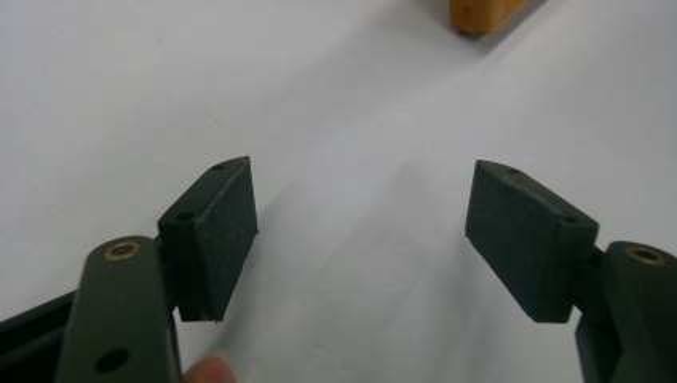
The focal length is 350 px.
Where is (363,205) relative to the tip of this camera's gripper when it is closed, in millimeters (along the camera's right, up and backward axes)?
(4, -9, -16)

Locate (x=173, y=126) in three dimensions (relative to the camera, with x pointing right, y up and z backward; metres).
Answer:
(-0.062, 0.024, -0.129)

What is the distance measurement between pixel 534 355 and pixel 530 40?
0.485ft

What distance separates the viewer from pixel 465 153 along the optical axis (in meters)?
0.14

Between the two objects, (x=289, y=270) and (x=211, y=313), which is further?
(x=289, y=270)

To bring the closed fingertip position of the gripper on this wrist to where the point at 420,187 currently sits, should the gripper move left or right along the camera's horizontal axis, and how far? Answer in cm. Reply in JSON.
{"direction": "right", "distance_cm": 2.6}

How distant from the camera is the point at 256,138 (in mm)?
131

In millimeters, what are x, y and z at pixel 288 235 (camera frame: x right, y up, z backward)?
(-17, -14, -115)

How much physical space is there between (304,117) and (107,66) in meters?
0.08

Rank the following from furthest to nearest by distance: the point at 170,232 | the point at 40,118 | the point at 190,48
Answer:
the point at 190,48 → the point at 40,118 → the point at 170,232

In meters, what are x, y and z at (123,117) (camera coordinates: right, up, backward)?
(-0.080, 0.028, -0.129)

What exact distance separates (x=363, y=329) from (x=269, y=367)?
0.095 ft

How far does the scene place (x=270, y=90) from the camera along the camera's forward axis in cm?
14.2

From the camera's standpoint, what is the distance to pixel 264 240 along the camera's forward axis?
4.48 inches

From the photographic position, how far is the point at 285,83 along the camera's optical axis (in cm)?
14.4

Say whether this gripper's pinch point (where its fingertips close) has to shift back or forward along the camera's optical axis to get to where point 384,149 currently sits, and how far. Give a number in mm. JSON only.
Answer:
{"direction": "forward", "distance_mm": 27}

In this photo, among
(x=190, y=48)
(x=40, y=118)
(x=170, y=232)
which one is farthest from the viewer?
(x=190, y=48)

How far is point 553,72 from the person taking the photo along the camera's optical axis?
6.48 inches

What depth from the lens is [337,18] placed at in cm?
16.6

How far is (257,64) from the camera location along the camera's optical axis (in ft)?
0.48

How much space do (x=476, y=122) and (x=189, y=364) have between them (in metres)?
0.14

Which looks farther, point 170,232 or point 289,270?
point 289,270

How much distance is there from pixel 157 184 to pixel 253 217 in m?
0.04

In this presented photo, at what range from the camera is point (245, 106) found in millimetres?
137

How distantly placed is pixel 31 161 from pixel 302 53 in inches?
4.28

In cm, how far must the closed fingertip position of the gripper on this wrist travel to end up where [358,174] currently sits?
2.1

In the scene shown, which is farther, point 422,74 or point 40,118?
point 422,74
